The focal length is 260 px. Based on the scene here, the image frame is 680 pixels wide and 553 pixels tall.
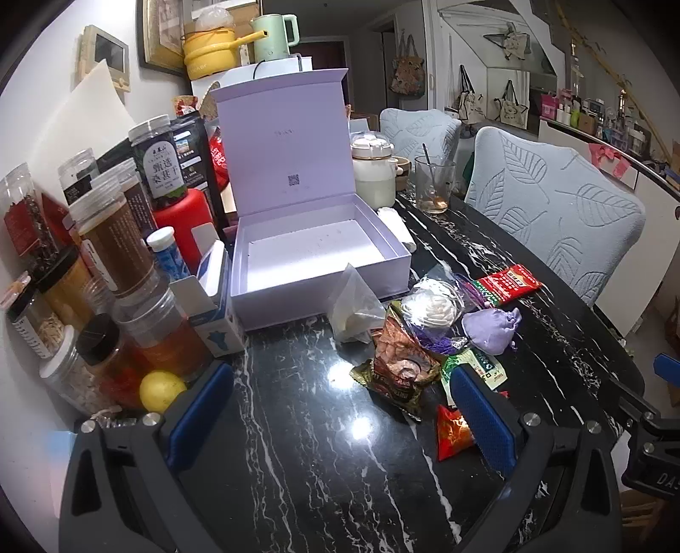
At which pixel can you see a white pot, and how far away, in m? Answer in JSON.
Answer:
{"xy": [374, 175], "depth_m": 0.455}

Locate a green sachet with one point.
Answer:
(475,362)

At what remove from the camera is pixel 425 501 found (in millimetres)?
153

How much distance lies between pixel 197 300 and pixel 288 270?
0.183m

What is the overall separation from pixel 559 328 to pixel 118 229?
0.517 m

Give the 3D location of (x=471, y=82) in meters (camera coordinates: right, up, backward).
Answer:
(1.127, 1.734, -1.474)

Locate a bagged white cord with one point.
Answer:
(429, 306)

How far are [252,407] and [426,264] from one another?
0.312 meters

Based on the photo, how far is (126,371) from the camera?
19.5cm

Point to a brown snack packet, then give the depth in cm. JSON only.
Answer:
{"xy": [400, 362], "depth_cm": 20.0}

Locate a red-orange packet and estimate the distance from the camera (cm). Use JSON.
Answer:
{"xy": [453, 430], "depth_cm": 18.3}

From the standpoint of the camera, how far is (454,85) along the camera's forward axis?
1475 mm

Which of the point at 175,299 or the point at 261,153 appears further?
the point at 261,153

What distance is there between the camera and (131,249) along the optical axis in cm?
17.9

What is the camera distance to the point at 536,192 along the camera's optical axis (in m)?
0.408

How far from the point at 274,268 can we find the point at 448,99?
2106 millimetres

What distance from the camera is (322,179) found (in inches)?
17.33

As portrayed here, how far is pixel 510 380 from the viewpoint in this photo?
0.226 metres

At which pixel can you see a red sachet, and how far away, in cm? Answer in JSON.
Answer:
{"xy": [506, 283], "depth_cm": 32.3}

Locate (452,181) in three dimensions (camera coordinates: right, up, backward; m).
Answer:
(0.231, 0.215, -0.463)

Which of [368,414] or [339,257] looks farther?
[339,257]

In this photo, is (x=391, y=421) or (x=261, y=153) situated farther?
(x=261, y=153)

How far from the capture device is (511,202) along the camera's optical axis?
46.8cm
